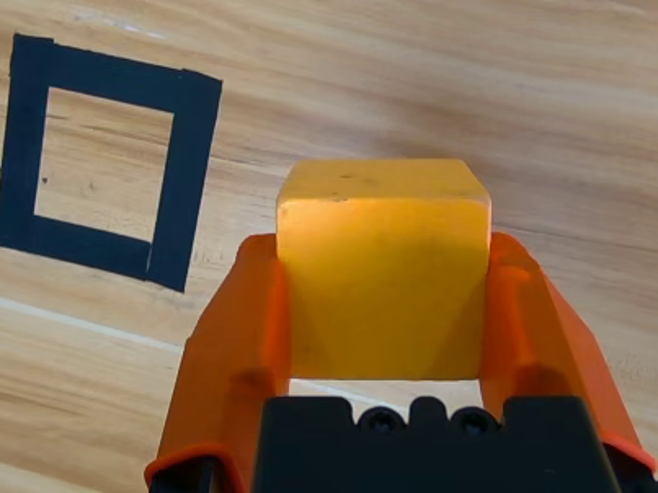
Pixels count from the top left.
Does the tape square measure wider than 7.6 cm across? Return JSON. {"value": true}
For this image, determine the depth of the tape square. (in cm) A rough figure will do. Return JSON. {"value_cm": 30}
